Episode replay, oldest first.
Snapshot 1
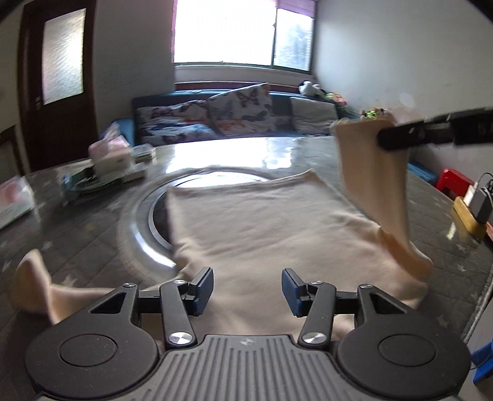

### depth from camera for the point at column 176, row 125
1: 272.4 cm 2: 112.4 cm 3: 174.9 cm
3

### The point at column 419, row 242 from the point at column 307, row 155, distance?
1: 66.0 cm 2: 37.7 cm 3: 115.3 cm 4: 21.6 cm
2

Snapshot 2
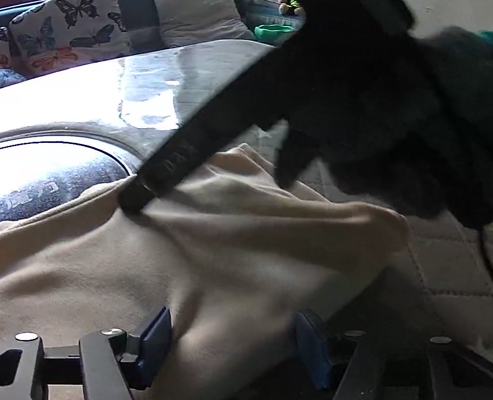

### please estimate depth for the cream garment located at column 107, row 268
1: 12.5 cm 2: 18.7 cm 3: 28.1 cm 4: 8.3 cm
2

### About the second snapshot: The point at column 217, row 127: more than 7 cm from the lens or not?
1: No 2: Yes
2

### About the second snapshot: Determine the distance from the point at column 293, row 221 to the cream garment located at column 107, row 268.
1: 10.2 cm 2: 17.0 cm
1

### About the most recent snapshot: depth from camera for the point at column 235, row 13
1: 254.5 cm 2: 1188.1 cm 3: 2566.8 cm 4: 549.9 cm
1

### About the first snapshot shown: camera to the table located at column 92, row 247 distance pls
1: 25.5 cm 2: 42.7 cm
1

